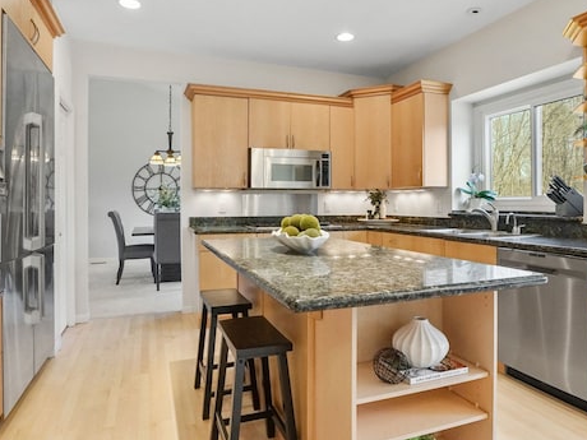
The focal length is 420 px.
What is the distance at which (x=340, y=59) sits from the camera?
4260mm

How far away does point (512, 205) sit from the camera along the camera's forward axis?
352 cm

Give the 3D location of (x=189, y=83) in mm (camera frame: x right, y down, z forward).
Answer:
(-1023, -1350, 4070)

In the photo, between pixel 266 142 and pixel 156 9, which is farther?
pixel 266 142

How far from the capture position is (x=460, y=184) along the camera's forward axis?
3925mm

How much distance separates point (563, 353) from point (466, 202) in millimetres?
1935

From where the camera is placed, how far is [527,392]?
2.43 meters

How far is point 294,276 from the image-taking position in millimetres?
1326

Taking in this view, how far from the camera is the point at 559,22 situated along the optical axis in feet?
9.09

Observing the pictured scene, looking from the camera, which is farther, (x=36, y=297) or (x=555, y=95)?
(x=555, y=95)

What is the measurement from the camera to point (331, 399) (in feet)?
4.29

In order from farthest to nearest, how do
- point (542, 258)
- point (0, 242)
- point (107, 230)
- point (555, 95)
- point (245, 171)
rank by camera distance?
point (107, 230) > point (245, 171) > point (555, 95) > point (542, 258) > point (0, 242)

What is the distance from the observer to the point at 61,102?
3313 mm

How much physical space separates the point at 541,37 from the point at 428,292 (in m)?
2.72

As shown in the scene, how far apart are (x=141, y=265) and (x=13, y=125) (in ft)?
18.1

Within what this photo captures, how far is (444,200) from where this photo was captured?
158 inches

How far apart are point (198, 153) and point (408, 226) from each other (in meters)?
2.16

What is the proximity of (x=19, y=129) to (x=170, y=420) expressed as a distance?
1664 mm

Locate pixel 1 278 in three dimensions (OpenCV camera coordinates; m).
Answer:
(-1.34, 0.27, 1.95)

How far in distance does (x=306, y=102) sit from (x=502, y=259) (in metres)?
2.53

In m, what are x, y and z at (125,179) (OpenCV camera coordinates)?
(-3.31, -0.82, 8.26)

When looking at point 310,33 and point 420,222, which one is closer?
point 310,33

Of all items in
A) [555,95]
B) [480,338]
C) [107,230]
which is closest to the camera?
[480,338]
